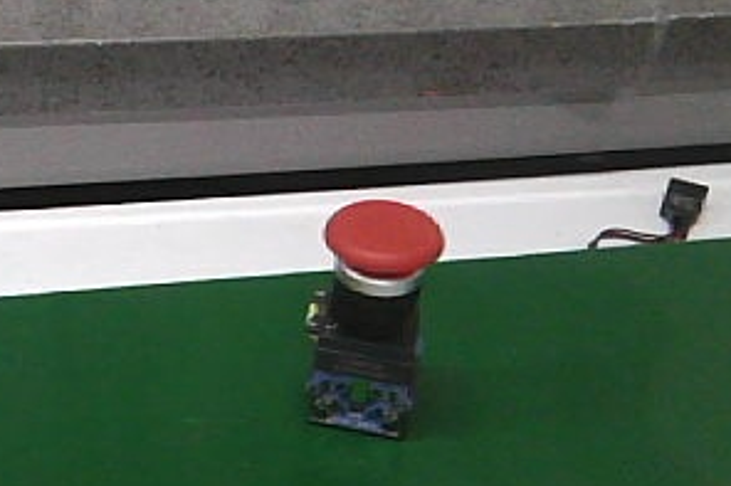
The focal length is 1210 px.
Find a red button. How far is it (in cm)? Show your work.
Location: (384, 238)
Edge pixels: (327, 239), (443, 239)
Apparent span = 443 − 327 = 116 px
Real span ≈ 3.9 cm
Distance = focal length × real span / apparent span = 1210 × 3.9 / 116 = 40.7 cm
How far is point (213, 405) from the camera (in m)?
0.434
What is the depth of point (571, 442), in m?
0.425
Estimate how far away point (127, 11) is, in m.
0.633
